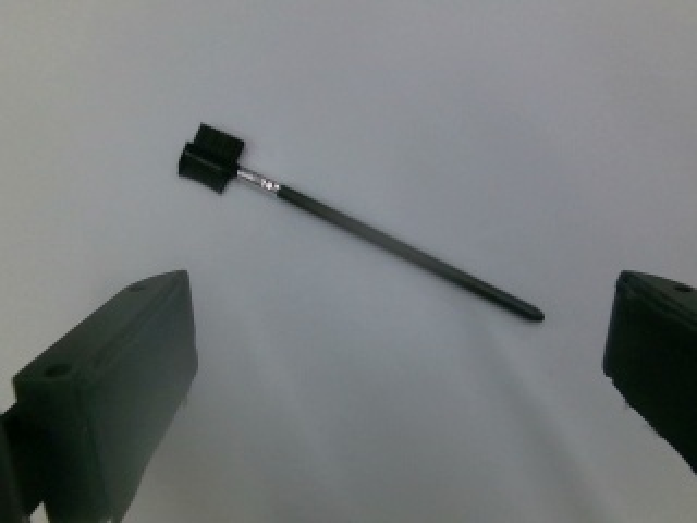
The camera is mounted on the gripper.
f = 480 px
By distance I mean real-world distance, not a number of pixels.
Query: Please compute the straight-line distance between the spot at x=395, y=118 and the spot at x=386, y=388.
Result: 4.3 in
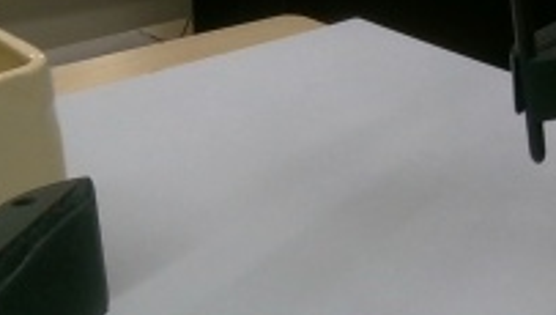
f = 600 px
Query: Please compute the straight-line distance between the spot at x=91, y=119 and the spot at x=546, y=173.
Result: 12.8 in
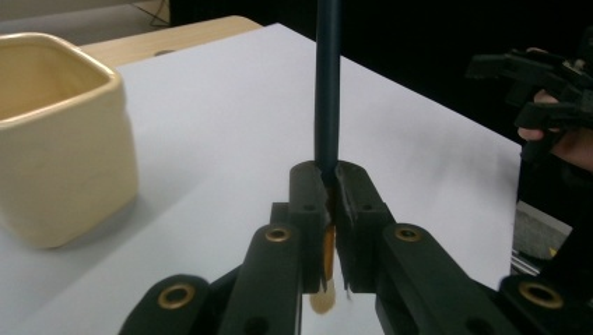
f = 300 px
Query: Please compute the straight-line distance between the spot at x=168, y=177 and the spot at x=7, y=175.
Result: 5.1 in
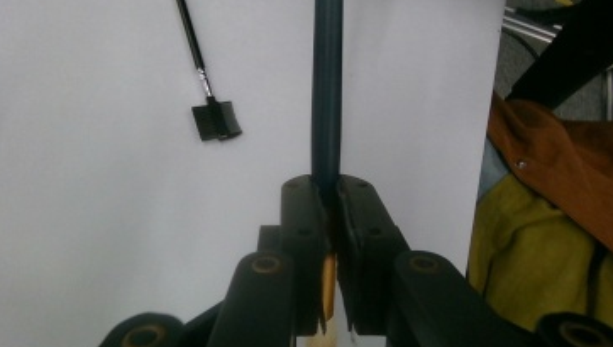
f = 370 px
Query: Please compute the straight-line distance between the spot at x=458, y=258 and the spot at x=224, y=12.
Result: 8.7 in
